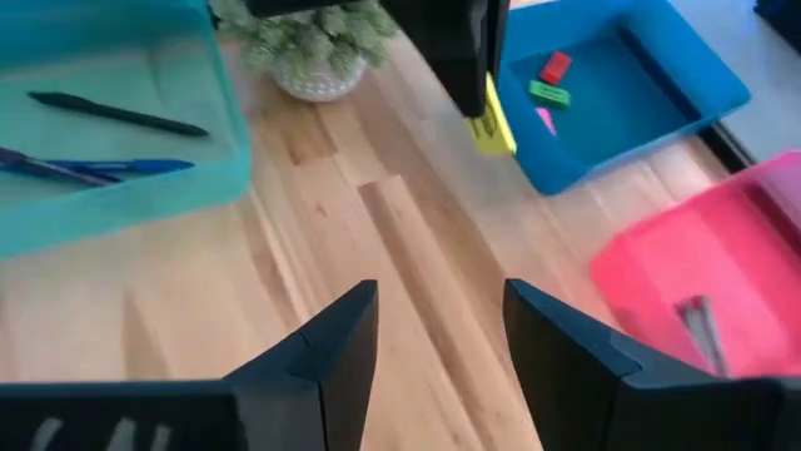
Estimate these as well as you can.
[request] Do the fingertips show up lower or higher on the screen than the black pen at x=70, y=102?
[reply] lower
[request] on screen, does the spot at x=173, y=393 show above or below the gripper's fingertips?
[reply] below
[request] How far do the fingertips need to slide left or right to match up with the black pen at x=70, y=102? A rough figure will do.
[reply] left by 12 inches
